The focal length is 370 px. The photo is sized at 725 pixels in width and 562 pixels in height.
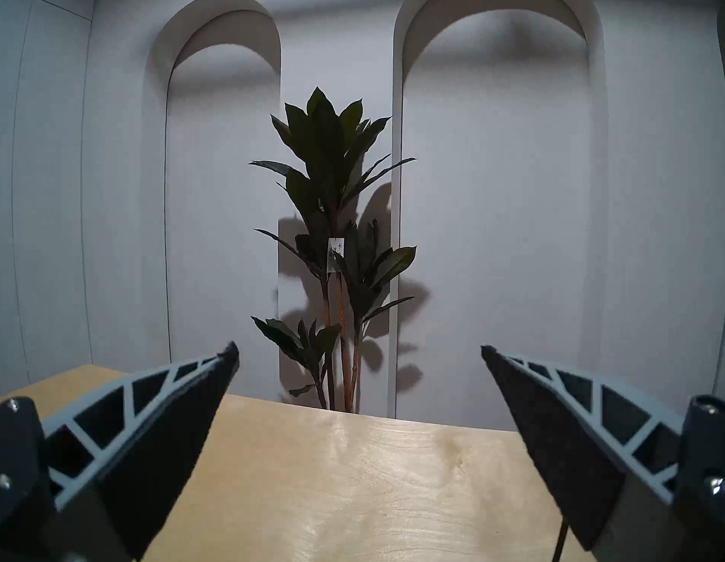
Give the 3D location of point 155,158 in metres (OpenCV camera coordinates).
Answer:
(-1.097, -0.632, 1.827)

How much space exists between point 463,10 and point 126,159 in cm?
176.0

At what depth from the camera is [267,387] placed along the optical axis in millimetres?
1908

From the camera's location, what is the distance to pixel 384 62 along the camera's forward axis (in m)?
1.353

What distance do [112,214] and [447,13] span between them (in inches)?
74.84

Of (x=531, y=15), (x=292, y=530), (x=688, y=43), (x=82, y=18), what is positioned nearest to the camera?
(x=292, y=530)

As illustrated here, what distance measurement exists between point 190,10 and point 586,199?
2042 mm

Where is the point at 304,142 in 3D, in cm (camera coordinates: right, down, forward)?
(-19.0, -44.3, 115.1)

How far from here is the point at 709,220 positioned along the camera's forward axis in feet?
3.682

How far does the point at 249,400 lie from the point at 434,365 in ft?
3.683

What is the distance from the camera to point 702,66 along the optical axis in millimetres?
1040

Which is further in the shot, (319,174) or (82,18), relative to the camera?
(82,18)

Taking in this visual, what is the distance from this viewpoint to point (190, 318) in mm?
1989

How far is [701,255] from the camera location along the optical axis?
1148mm

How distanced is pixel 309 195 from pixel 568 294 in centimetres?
112.3

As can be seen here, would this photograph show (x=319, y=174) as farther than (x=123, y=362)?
No

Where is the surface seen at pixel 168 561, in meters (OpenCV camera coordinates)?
(-0.202, 0.296, 0.343)

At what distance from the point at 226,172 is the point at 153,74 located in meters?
0.659

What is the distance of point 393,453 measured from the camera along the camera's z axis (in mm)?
551

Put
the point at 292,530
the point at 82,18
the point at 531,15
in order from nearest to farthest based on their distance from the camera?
the point at 292,530 < the point at 531,15 < the point at 82,18

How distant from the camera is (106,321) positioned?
6.232 feet

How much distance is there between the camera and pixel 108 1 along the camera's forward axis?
1631 millimetres

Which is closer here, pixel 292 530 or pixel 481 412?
pixel 292 530
